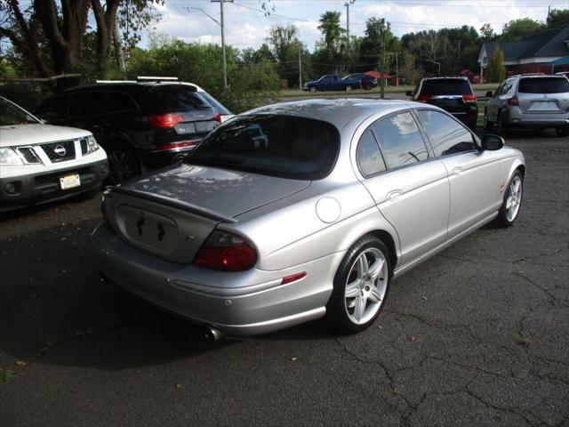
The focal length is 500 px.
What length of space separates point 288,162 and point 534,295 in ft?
7.22

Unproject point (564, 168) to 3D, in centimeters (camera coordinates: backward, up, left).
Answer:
(-902, 80, -501)

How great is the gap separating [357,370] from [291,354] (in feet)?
1.43

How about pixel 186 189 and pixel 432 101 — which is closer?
pixel 186 189

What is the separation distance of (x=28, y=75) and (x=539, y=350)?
1425 centimetres

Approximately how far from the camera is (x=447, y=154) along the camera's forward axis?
4.36 metres

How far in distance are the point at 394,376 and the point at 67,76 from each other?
1109cm

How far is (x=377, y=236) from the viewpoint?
11.3 ft

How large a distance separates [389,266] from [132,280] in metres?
1.75

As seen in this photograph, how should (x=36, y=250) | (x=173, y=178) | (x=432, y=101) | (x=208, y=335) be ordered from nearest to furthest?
(x=208, y=335)
(x=173, y=178)
(x=36, y=250)
(x=432, y=101)

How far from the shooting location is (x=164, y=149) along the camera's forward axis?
281 inches

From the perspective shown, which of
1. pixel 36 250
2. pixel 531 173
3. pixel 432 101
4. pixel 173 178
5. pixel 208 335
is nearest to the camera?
pixel 208 335

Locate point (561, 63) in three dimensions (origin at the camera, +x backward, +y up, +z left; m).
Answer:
(-41.56, 12.33, -22.80)

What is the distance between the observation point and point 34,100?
12695mm

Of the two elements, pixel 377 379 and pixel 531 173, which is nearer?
pixel 377 379

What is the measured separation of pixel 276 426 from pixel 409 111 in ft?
8.90

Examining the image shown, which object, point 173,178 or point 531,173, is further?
point 531,173

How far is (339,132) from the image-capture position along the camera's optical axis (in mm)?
3494

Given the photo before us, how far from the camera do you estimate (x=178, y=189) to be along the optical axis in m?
3.22

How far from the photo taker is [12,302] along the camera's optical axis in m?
3.95

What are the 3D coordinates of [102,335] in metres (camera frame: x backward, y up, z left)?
(-3.40, -0.82, 1.23)

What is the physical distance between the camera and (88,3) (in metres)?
12.4

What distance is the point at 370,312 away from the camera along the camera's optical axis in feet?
11.4
